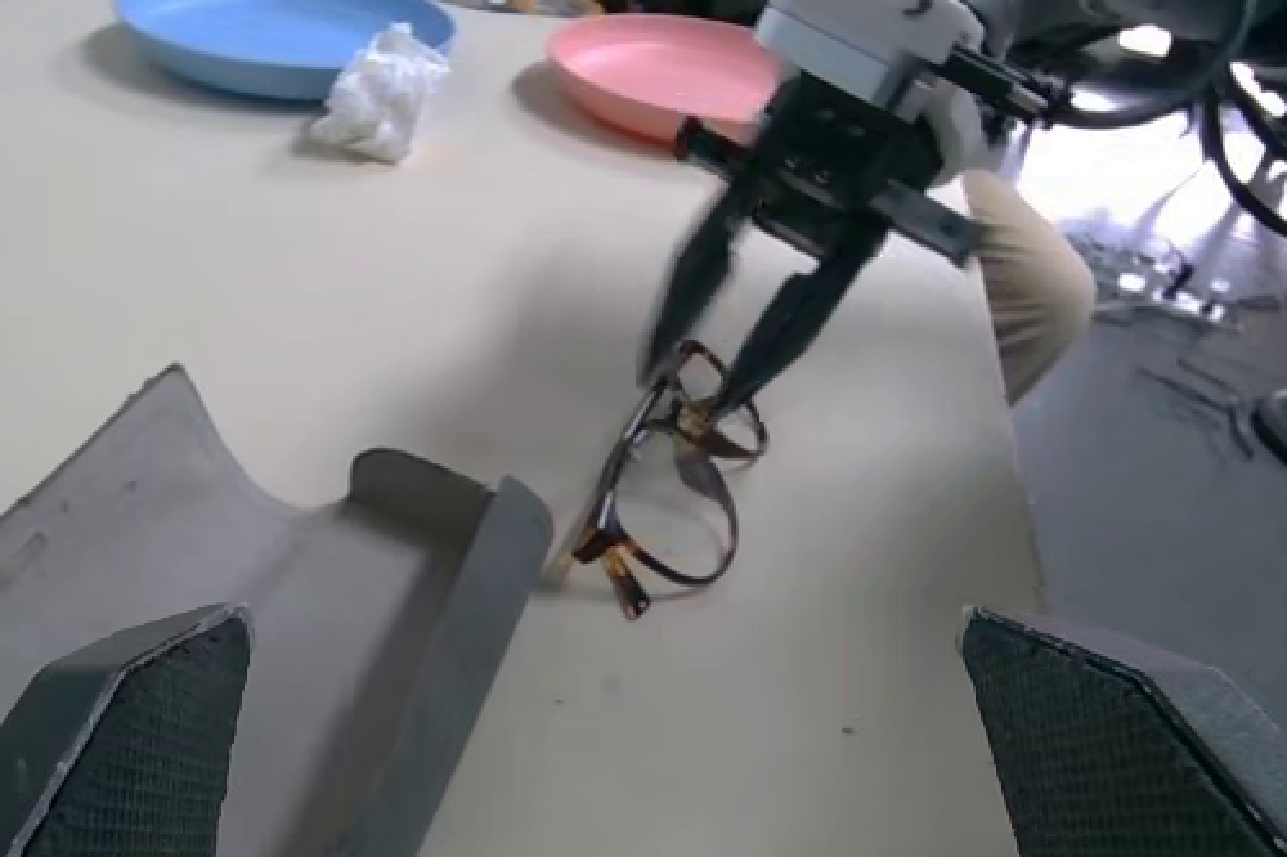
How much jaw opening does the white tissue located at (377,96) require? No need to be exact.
4 cm

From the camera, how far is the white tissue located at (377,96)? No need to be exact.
Roughly 48 cm.

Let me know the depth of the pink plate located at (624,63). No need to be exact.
Its depth is about 65 cm.

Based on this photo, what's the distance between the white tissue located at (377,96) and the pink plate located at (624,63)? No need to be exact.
Approximately 24 cm.

